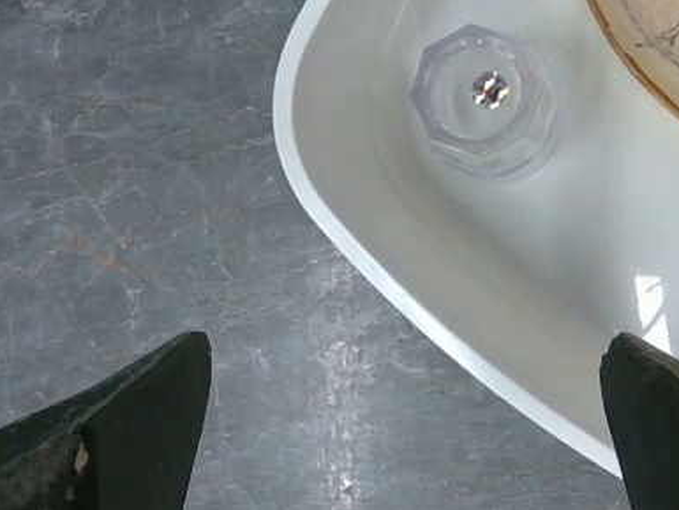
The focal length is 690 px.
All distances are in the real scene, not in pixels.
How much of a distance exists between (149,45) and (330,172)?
15.4 cm

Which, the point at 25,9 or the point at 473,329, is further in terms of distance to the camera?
the point at 25,9

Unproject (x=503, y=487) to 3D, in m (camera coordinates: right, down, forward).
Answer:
(0.080, 0.113, 0.326)

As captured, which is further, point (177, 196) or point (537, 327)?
point (177, 196)

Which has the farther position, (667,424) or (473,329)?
(473,329)

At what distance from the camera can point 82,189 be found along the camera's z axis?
0.39m

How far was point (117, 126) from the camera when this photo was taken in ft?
1.23

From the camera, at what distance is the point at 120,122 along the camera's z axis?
375 mm

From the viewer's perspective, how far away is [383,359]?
340 millimetres

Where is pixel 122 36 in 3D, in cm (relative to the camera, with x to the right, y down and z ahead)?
(-11.1, -11.3, 37.1)

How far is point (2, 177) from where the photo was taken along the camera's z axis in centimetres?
40.1

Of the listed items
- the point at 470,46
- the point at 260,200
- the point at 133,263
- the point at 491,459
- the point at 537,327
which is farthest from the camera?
the point at 133,263

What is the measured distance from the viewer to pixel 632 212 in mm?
295

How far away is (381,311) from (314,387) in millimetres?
53

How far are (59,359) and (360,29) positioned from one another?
253 millimetres

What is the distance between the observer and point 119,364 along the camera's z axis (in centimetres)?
38.8

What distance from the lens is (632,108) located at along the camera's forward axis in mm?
292

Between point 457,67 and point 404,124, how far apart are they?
0.235ft

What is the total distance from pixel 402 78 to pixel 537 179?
7.6cm

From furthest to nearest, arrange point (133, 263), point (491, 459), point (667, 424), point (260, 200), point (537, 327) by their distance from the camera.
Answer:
point (133, 263) > point (260, 200) > point (491, 459) > point (537, 327) > point (667, 424)

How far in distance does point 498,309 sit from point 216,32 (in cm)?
19.7

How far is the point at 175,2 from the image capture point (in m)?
0.36

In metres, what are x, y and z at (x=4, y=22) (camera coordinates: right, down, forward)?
(-0.180, -0.126, 0.393)
